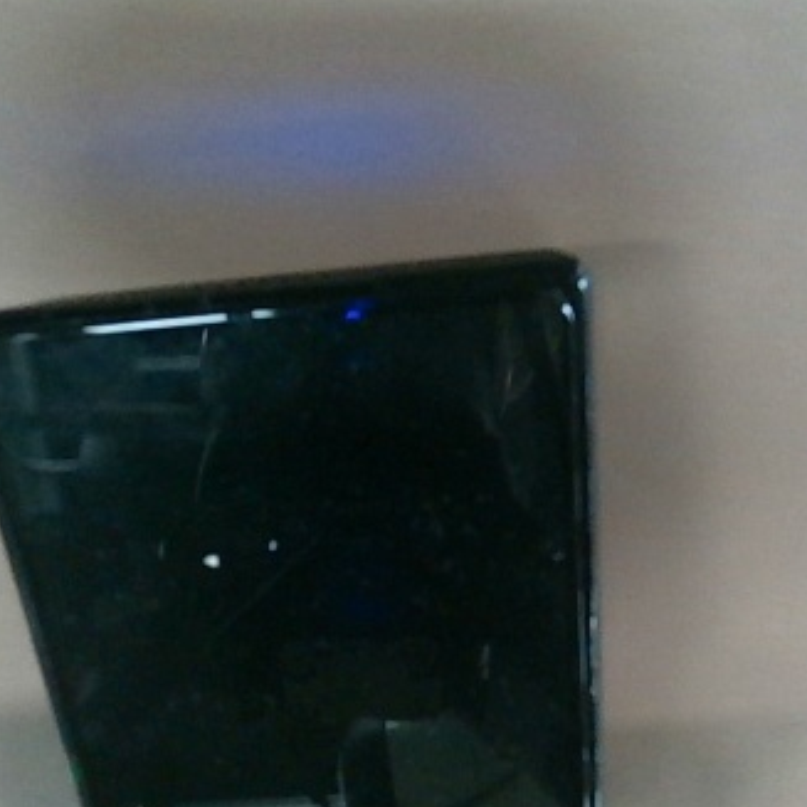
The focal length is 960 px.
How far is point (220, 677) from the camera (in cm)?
11.8
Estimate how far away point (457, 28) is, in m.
0.10
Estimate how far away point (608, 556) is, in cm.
13.4
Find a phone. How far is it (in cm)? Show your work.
Position in the image: (294, 509)
Endpoints: (56, 706), (594, 693)
Size in pixels = sqrt((594 - 56)**2 + (706 - 693)**2) = 538 px
Actual size ~ 6.7 cm
Distance = focal length * actual size / size in pixels = 960 * 6.7 / 538 = 12.0 cm
